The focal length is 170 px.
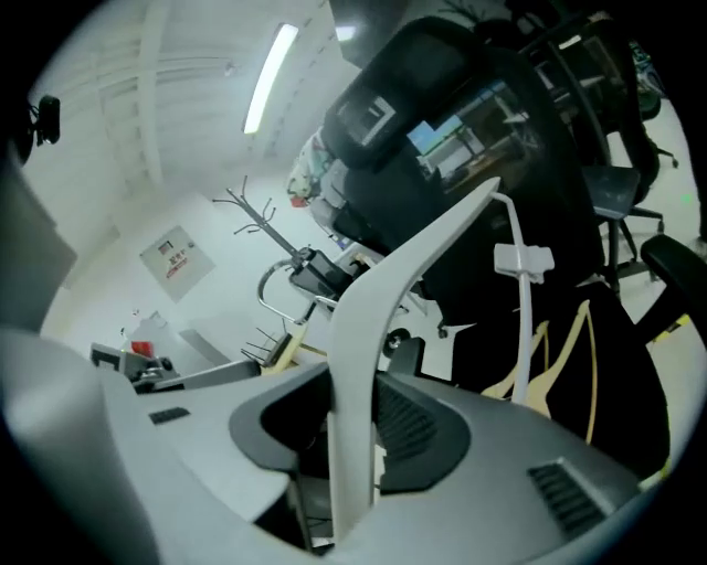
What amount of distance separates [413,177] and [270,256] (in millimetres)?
1635

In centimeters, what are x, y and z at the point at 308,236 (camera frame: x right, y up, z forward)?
(-62.7, 60.5, 227.4)

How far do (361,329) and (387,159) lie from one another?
368 millimetres

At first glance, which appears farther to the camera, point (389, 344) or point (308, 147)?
point (389, 344)

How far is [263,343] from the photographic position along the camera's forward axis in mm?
1289

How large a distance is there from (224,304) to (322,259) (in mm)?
1071

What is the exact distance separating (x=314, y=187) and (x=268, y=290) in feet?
4.010

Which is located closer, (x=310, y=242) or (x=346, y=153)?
(x=346, y=153)

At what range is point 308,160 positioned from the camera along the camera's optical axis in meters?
0.463

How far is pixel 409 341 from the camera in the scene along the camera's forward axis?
14.97 inches

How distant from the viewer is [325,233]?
2.491m

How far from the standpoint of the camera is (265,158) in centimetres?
231.2

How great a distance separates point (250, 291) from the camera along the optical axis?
137.0cm

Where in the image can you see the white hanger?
(351, 363)

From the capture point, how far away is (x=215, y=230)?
1.333m

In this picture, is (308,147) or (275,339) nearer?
(308,147)

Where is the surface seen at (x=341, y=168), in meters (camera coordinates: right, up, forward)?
(-0.034, 0.340, 0.453)

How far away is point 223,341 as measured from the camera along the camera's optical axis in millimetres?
1102
